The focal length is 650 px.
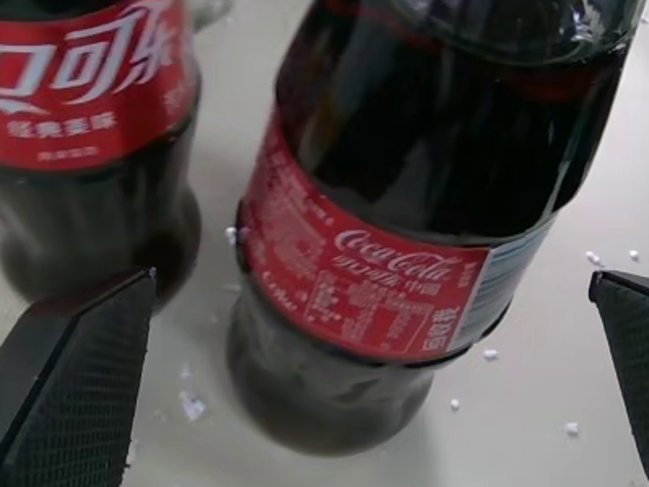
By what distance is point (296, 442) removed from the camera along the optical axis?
17.4 cm

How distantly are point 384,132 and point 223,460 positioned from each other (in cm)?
11.3

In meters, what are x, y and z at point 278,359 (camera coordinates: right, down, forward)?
(-0.011, 0.027, 0.148)

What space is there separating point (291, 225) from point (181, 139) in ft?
0.14

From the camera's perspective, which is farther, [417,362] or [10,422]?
[417,362]

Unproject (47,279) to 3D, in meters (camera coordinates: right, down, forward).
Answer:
(-0.070, 0.009, 0.161)

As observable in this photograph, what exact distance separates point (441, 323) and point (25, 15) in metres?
0.08

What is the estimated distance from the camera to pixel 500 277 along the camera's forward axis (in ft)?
0.35

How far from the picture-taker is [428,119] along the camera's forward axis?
8.8 centimetres

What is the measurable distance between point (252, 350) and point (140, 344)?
0.238 ft

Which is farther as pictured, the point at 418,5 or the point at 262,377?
the point at 262,377

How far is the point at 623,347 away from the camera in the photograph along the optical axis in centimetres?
9.4

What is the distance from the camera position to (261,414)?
0.579ft

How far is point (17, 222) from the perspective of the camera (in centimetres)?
13.9

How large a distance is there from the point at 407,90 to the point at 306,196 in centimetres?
2.5

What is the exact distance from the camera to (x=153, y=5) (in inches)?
4.25

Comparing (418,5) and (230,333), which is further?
(230,333)

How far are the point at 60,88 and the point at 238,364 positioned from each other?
0.10 meters

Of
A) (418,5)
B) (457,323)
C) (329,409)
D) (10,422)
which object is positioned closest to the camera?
(10,422)

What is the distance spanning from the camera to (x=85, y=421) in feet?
0.24

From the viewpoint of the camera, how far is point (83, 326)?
0.07 metres

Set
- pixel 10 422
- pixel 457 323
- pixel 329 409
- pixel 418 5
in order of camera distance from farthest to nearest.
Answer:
1. pixel 329 409
2. pixel 457 323
3. pixel 418 5
4. pixel 10 422

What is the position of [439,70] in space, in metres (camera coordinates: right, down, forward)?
(0.015, -0.023, 0.084)
